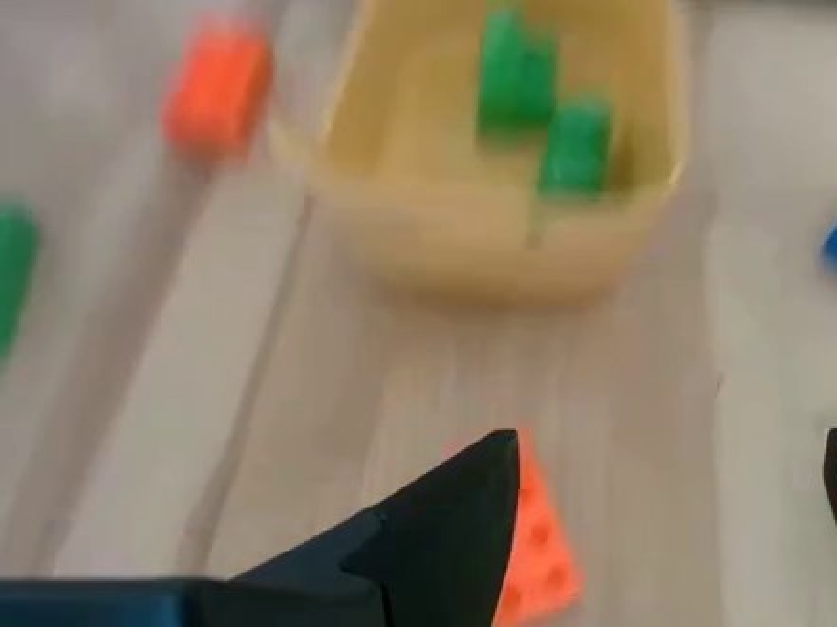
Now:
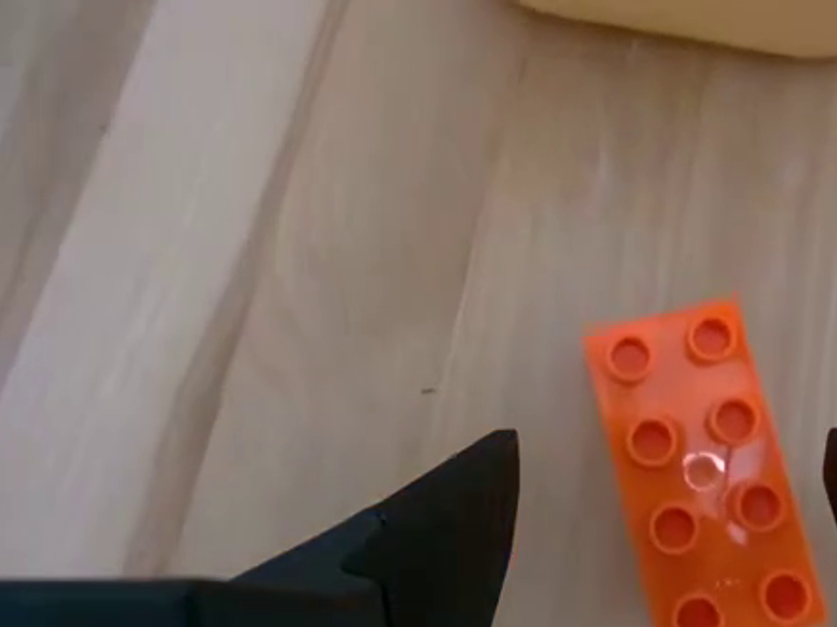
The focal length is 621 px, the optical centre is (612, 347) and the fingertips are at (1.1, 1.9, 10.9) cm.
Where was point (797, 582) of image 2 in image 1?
[562, 569]
